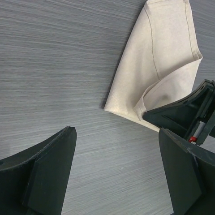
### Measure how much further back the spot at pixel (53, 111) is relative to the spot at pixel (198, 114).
57 mm

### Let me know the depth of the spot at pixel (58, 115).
308 mm

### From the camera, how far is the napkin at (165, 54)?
413 mm

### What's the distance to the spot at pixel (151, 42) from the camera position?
389 mm

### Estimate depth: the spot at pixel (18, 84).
276 mm

